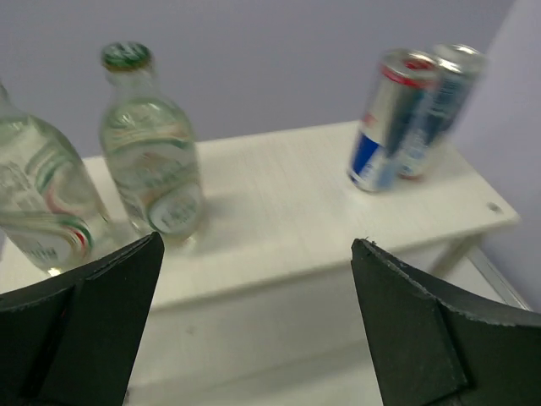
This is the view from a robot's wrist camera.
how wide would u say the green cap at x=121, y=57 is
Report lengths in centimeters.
Approximately 2.7 centimeters.
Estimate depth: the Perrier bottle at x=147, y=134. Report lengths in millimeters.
Approximately 215 millimeters.
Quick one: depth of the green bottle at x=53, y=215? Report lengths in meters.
Approximately 0.207 meters.
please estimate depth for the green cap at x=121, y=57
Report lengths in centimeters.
Approximately 19.0 centimeters.
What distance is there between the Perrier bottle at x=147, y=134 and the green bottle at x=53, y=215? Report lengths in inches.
Approximately 3.1 inches.
